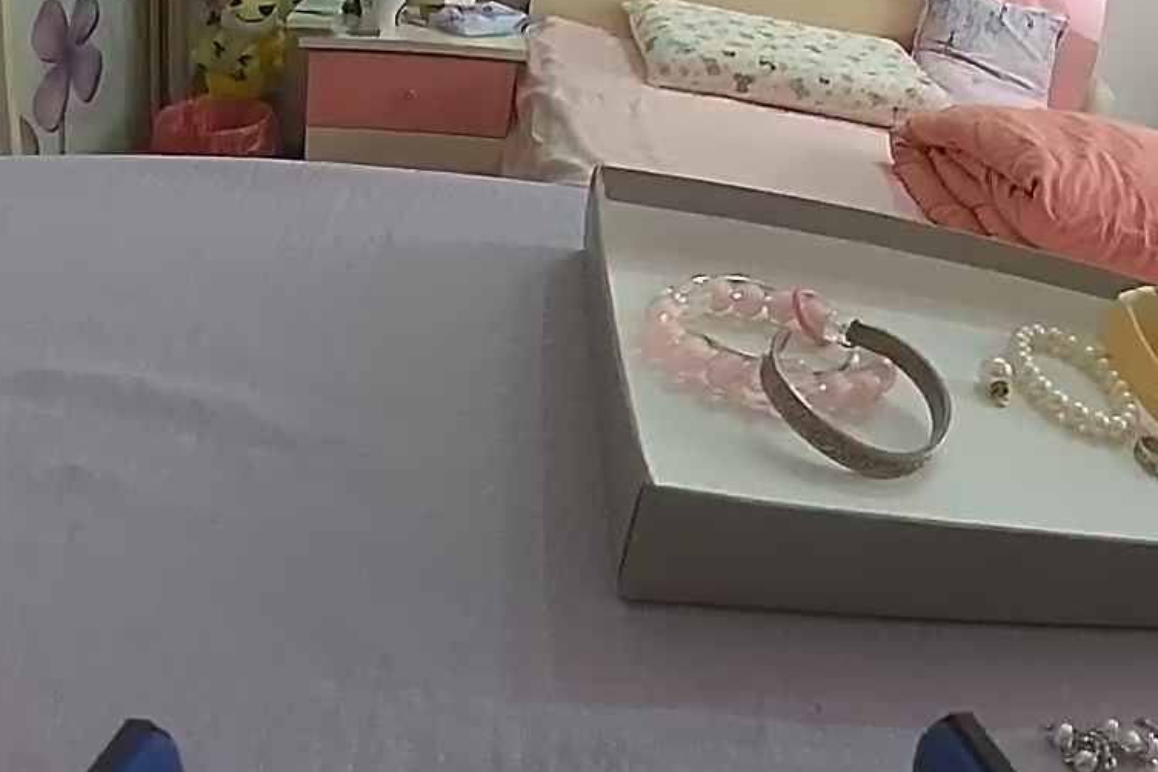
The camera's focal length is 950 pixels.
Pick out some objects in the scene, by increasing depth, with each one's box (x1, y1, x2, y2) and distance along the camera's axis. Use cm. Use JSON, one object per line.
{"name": "ring", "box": [761, 320, 953, 480], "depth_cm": 27.3}
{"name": "pink beaded bracelet", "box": [640, 274, 898, 415], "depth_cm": 30.0}
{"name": "pink nightstand", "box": [285, 26, 526, 175], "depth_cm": 182.4}

